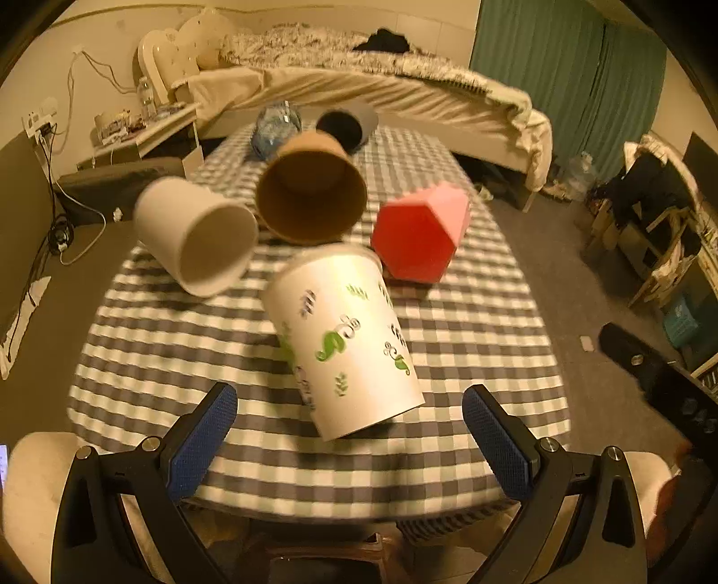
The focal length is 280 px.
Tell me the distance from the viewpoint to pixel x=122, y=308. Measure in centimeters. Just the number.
17.5
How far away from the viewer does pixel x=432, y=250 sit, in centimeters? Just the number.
18.4
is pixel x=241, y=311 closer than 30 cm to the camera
yep
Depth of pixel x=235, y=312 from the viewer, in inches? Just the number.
7.3
